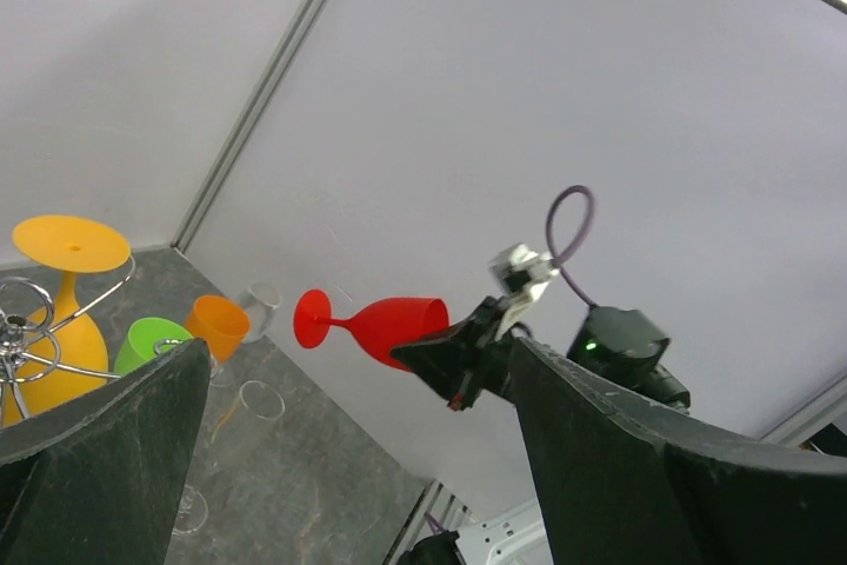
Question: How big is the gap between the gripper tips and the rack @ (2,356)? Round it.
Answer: 24 cm

